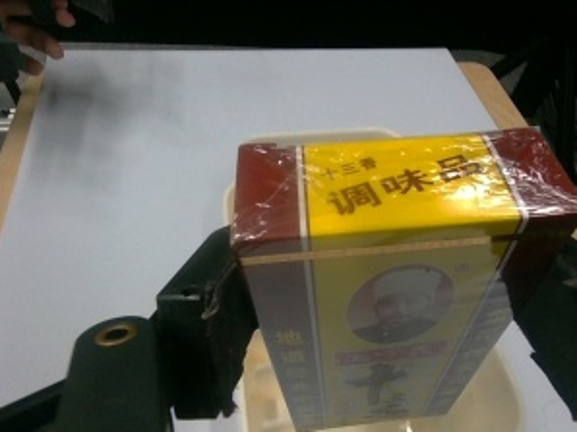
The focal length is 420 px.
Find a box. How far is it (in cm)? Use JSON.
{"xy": [399, 233], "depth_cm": 6.1}
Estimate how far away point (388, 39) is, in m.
1.539
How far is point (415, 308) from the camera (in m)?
0.080
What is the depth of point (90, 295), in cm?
31.4
